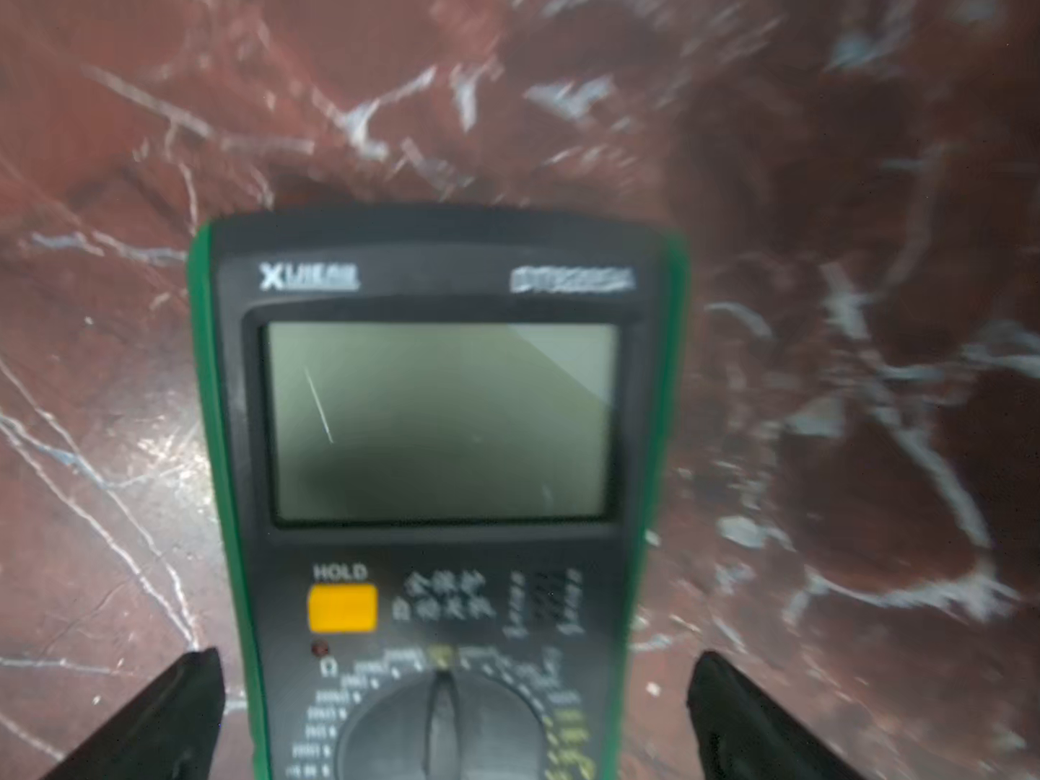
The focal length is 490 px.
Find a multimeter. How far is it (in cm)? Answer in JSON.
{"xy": [439, 356], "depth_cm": 8.4}
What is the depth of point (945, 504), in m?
0.13
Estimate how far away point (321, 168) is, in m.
0.10
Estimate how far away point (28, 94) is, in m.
0.09
